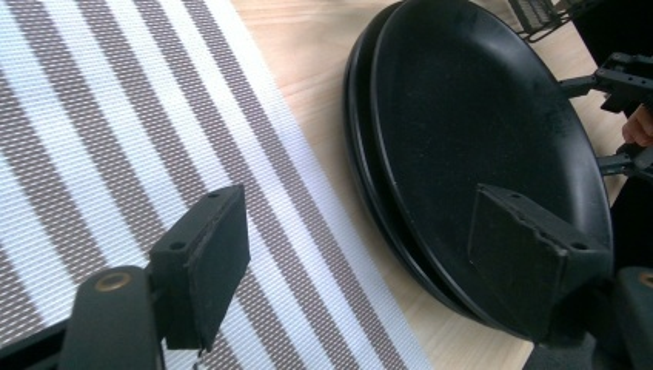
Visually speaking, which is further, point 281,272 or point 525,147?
point 525,147

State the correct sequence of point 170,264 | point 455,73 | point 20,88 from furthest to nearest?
point 455,73
point 20,88
point 170,264

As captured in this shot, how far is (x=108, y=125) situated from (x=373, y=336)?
154 mm

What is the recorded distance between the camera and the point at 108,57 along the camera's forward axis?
14.1cm

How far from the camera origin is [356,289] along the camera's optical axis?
0.171 meters

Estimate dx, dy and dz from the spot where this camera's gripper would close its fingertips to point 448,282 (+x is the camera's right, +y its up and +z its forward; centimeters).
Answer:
(4.3, -3.5, 3.1)

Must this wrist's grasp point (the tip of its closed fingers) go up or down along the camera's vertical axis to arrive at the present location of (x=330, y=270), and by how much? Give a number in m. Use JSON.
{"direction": "down", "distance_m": 0.035}

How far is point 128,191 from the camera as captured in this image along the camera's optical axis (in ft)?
0.431

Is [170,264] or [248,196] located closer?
[170,264]

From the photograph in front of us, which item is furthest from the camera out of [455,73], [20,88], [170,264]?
[455,73]

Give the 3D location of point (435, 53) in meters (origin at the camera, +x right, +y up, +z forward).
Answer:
(0.074, 0.091, 0.228)

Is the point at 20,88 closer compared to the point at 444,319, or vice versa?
the point at 20,88

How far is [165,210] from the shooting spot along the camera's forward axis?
0.136 meters

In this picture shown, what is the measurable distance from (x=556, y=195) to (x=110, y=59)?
290 millimetres

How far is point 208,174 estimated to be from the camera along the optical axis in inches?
5.88

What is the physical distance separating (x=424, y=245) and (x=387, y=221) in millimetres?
19

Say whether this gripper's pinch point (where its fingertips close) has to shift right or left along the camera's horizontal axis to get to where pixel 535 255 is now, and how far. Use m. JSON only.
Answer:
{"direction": "right", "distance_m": 0.036}

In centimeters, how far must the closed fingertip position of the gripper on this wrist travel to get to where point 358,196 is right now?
7.5

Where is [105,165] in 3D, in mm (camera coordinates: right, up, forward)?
(-87, 8, 130)

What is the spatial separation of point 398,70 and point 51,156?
176 mm

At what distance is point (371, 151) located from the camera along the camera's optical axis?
0.499 feet

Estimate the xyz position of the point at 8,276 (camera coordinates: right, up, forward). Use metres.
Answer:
(-0.103, -0.030, 0.107)

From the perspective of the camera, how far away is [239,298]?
0.142 meters

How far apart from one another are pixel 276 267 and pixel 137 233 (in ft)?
0.193

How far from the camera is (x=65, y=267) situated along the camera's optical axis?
0.378 ft

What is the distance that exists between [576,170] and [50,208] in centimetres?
32.0

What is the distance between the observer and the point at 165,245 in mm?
66
